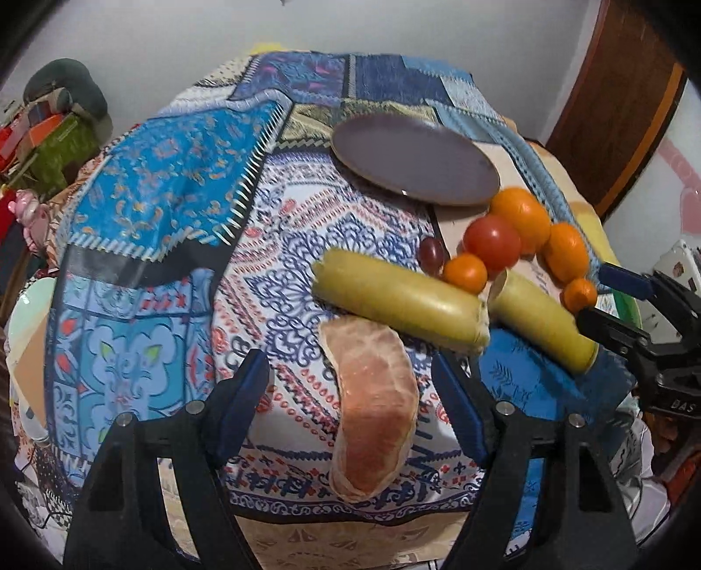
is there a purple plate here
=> yes
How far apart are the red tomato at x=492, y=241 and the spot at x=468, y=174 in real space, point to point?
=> 5.1in
